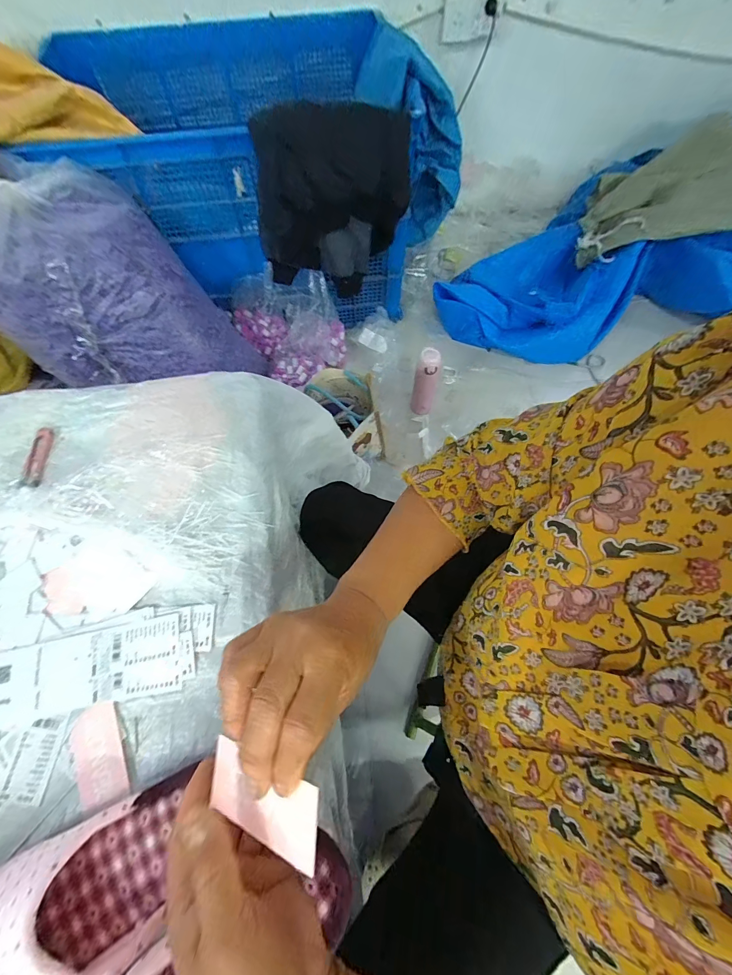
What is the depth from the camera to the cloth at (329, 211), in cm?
87.3
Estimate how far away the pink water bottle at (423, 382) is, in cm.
102.4
